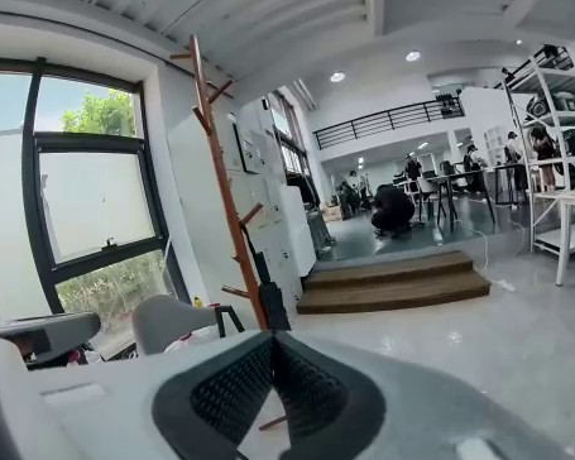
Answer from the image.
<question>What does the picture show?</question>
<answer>A bright, white open workspace with a wooden coat stand by a window, wooden steps to a raised floor, and several people in the background, with the gripper's dark textured fingers up close.</answer>
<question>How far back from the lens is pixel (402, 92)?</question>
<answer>Estimated at 4.51 meters.</answer>
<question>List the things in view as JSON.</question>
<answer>["window", "wooden coat stand", "grey chair", "wooden steps", "crouching person in dark clothes", "people in the background", "tables", "white metal shelf", "balcony railing", "ceiling lights", "gripper fingers"]</answer>
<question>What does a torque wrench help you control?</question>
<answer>How tightly a bolt is turned</answer>
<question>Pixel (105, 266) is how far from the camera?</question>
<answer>I'd estimate 0.96 meters.</answer>
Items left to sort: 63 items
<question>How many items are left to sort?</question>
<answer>There are 63 items left to sort.</answer>
